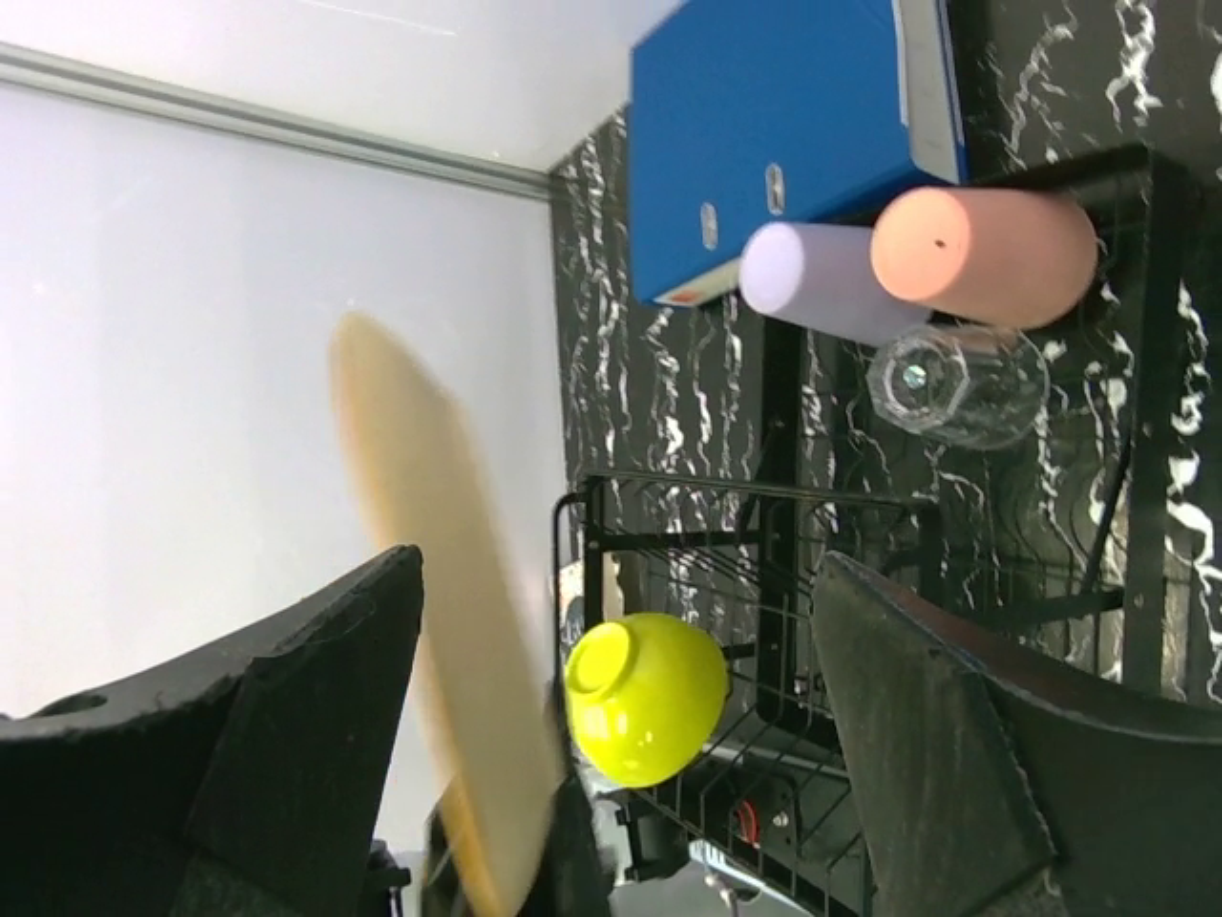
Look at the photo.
Measured against the yellow bowl at (646, 679), the salmon-pink cup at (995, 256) falls to the right in the image.
Along the image's vertical axis, the salmon-pink cup is displaced from the yellow bowl at (646, 679) in this direction: up.
